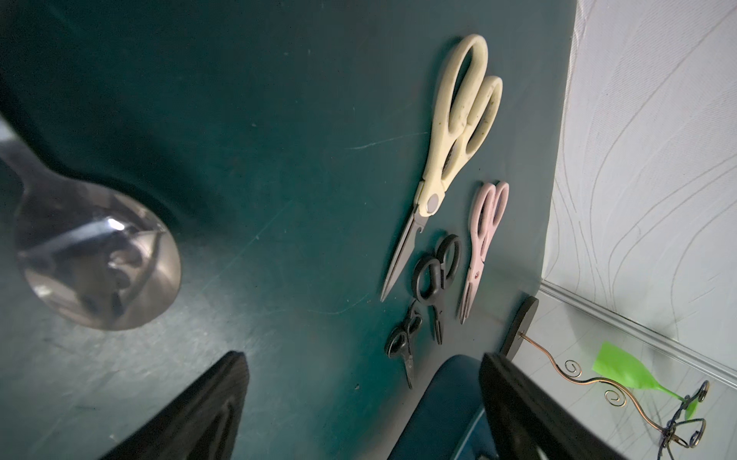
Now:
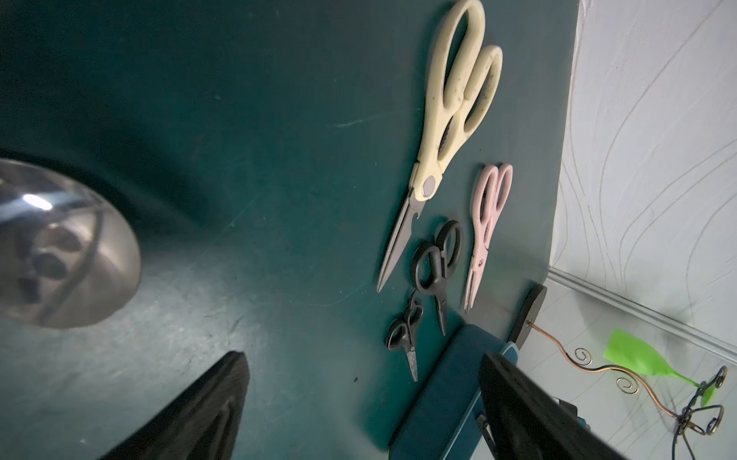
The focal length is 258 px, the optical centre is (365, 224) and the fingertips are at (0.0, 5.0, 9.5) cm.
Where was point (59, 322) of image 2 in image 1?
[118, 327]
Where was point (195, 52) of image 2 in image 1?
[238, 87]
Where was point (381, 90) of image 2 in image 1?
[393, 116]
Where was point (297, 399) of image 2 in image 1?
[302, 403]
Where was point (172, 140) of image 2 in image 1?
[213, 162]
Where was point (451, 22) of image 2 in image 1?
[458, 57]
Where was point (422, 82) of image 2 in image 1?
[429, 109]
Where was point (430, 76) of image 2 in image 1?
[437, 104]
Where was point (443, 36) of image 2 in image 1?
[451, 68]
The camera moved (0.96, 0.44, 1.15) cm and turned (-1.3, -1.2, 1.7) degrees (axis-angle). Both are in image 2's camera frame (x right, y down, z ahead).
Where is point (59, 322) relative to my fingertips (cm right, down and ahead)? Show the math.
In image 1: (118, 327)
Lens distortion: small
Corrected for the turn = (118, 327) rotated by (1.3, 1.2, -1.7) degrees = (133, 325)
Shift in x = 133 - 59 = 74 px
Pixels from centre = 133 - 365 = -232 px
Depth = (focal length × move right - pixels from centre × move ahead) / shift = (258 × 0.96 - (-232) × 1.15) / 74 = (247.68 - (-266.8)) / 74 = 514.48 / 74 = 7.0 cm
Right of the camera ≈ -8.3 cm
Down from the camera ≈ 2.5 cm
From the fingertips = (right, down, depth) - fingertips = (-8.3, 2.5, 7.0) - (0.0, 5.0, 9.5) = (-8.3, -2.5, -2.5) cm
Would the fingertips close on that exact spot? no
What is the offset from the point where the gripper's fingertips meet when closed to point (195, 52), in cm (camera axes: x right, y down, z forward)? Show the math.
In image 1: (238, 87)
Lens distortion: small
Corrected for the turn = (238, 87) rotated by (1.3, 1.2, -1.7) degrees = (239, 85)
Shift in x = 239 - 195 = 44 px
Pixels from centre = 239 - 365 = -126 px
Depth = (focal length × move right - pixels from centre × move ahead) / shift = (258 × 0.96 - (-126) × 1.15) / 44 = (247.68 - (-144.9)) / 44 = 392.58 / 44 = 8.9 cm
Right of the camera ≈ -5.9 cm
Down from the camera ≈ -5.6 cm
From the fingertips = (right, down, depth) - fingertips = (-5.9, -5.6, 8.9) - (0.0, 5.0, 9.5) = (-5.9, -10.6, -0.6) cm
Would the fingertips close on that exact spot? no
